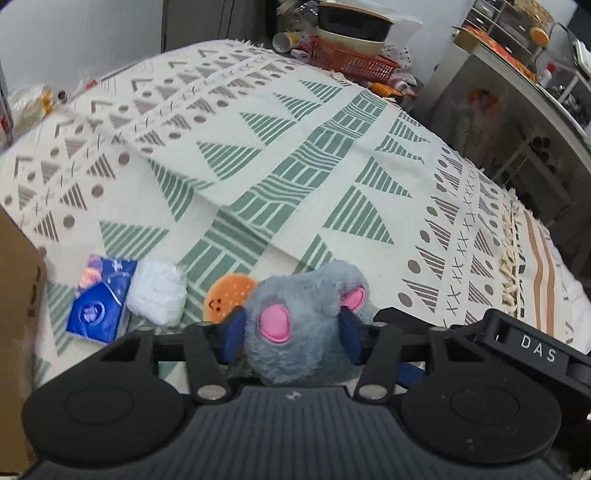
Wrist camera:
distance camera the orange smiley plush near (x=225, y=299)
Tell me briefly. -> It's roughly 17.9 centimeters from the lens.
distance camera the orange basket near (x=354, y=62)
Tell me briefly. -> Estimated at 46.2 centimeters.
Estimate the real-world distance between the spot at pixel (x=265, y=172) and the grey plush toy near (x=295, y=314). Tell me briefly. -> Just about 20.4 centimeters.
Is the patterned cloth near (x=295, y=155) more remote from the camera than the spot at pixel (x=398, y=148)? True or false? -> False.
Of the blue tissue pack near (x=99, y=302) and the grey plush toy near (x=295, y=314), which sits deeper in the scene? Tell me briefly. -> It would be the blue tissue pack.
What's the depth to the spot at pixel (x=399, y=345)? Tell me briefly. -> The spot at pixel (x=399, y=345) sits about 8.4 centimeters away.
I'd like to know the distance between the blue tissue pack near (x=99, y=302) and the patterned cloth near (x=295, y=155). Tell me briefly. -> I'd say 26.1 centimeters.
